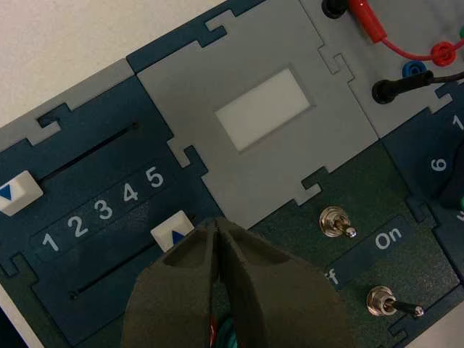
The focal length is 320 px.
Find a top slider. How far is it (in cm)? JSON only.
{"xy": [16, 193], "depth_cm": 13.5}
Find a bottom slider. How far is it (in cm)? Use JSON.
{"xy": [170, 232], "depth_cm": 14.7}
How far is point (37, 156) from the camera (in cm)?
15.0
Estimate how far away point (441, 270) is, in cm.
18.0
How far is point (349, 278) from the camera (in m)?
0.172
